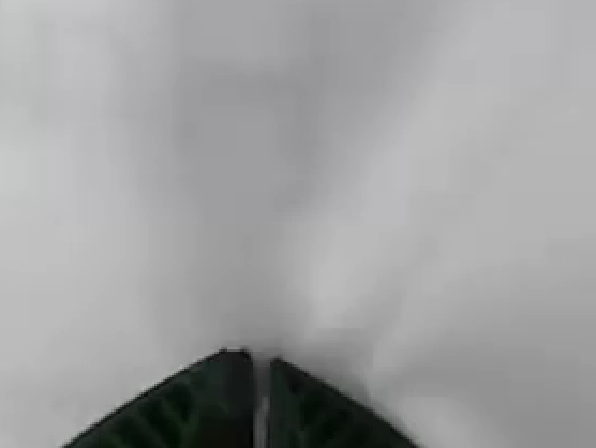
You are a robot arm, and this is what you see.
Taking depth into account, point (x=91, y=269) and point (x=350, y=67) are 5 centimeters apart.
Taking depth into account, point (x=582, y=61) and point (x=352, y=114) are 3 centimeters apart.
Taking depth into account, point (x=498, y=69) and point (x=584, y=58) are 1 centimeter apart.
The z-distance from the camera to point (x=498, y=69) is 12 centimeters.
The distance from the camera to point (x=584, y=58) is 12 centimeters.
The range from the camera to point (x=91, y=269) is 14 centimeters.
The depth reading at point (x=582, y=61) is 12 centimeters.
